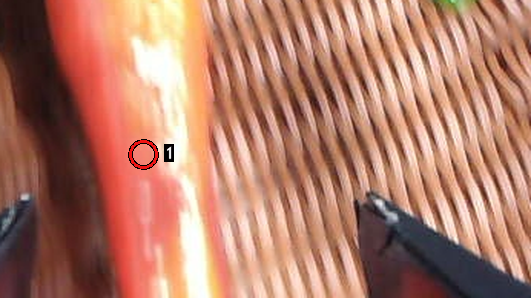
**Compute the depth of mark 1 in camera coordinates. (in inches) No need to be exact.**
The depth is 7 inches.

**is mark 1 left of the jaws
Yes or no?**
yes

